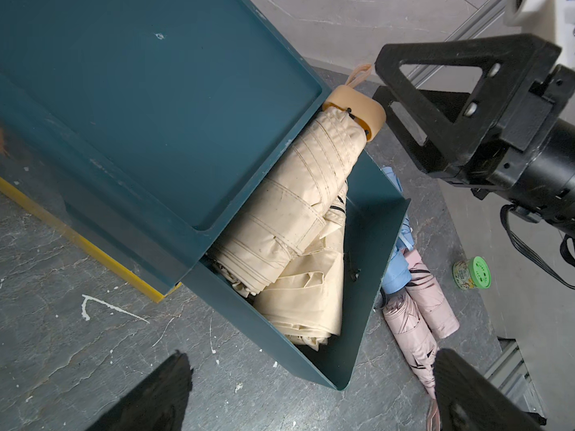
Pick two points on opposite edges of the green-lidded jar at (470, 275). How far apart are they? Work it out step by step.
Actual span ≈ 8.2 cm
Edge pixels: (454, 280), (489, 270)
Span in pixels = √((489 - 454)² + (280 - 270)²) = 36 px
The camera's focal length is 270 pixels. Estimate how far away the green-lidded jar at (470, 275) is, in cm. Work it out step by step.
Distance = focal length · actual span / span in pixels = 270 · 8.2 / 36 = 61.5 cm
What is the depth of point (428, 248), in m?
0.627
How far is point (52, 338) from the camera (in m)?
0.260
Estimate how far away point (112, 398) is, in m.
0.269
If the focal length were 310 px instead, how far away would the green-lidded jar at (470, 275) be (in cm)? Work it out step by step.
Distance = focal length · actual span / span in pixels = 310 · 8.2 / 36 = 70.6 cm
